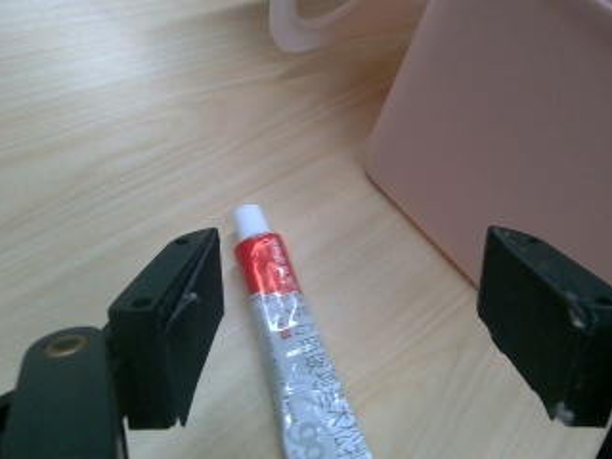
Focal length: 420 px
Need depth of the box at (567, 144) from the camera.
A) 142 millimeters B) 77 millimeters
A
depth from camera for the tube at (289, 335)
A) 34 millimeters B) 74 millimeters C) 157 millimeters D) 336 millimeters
C
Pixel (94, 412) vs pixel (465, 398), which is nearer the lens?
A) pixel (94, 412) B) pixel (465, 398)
A
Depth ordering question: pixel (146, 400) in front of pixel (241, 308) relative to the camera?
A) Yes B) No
A
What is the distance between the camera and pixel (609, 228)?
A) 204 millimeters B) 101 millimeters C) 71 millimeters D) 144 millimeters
D
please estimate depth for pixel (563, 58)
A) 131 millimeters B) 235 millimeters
A
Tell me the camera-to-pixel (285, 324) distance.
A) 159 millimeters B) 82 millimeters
A
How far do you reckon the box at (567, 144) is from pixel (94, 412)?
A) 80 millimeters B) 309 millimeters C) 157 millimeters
C
